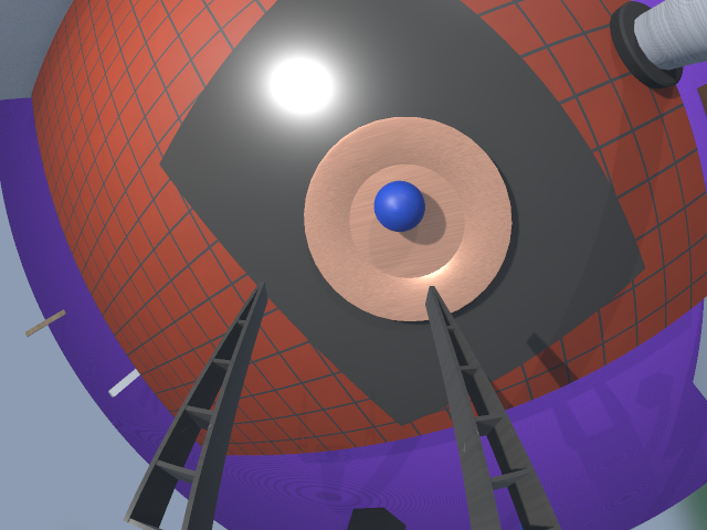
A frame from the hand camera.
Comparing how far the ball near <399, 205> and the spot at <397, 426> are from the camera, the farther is the spot at <397, 426>.
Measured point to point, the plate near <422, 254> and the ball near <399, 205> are 6.4 cm apart.
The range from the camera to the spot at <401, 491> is 139.3 cm.
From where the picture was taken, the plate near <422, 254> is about 25.0 cm away.
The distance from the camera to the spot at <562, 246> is 21.8 cm.
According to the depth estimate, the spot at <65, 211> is 38.8 cm from the camera.
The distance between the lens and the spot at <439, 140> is 20.7 cm.
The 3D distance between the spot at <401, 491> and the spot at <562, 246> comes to 182.2 cm.
